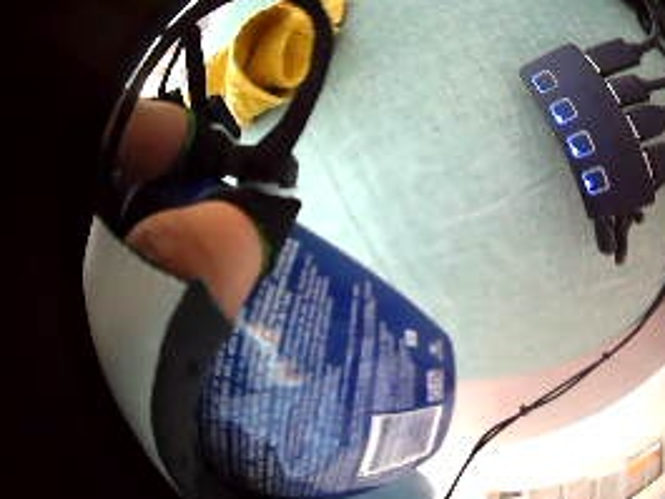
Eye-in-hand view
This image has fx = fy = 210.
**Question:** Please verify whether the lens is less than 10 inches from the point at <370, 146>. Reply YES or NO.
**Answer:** YES

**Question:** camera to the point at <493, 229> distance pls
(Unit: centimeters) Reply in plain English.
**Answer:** In camera coordinates, the point at <493, 229> has a depth of 10.4 centimeters.

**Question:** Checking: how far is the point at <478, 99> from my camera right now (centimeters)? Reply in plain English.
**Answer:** From where the picture was taken, the point at <478, 99> is about 7.3 centimeters away.

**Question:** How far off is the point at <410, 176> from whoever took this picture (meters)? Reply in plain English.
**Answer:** The z-distance from the camera to the point at <410, 176> is 0.127 meters.

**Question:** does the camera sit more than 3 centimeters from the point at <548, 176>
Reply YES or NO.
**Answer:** YES

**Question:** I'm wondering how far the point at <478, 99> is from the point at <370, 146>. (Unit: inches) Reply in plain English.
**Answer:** The distance separating the point at <370, 146> and the point at <478, 99> is roughly 3.2 inches.

